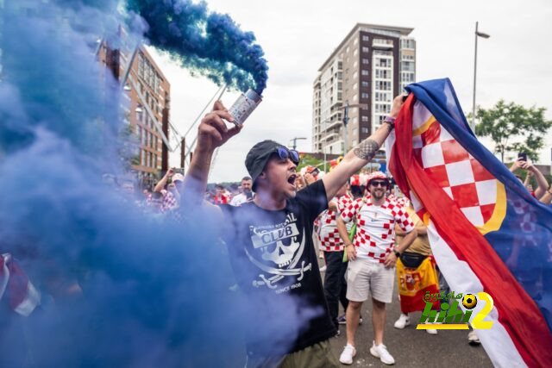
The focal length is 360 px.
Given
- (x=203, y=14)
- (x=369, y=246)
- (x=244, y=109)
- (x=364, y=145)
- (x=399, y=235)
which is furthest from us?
(x=399, y=235)

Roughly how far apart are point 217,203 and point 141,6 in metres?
1.16

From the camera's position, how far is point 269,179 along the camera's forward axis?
2199 millimetres

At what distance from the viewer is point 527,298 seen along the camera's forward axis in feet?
7.48

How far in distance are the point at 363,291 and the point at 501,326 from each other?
207 centimetres

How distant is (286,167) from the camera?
221 cm

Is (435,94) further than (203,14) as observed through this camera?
Yes

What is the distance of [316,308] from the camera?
207 cm

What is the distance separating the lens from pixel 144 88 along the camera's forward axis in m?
2.39

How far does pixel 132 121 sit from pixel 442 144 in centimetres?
214

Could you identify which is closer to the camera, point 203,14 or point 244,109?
point 244,109

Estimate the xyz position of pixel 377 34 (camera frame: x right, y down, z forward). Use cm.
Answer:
(1972, -2903, 7094)

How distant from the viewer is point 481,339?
236cm

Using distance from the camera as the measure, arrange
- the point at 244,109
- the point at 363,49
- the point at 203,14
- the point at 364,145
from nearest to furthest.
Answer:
the point at 244,109 → the point at 203,14 → the point at 364,145 → the point at 363,49

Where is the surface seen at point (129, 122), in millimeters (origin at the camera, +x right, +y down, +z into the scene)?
(-829, -347, 2068)

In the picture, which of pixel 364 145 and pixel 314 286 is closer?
pixel 314 286

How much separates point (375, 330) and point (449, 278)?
203 cm

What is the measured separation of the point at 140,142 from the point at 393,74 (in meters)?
75.8

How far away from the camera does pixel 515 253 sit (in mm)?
2404

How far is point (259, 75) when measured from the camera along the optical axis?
7.29ft

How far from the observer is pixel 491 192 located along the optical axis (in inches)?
99.7

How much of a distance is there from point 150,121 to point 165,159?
0.36 meters

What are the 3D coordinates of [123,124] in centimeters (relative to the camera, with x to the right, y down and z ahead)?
(-84, -33, 201)
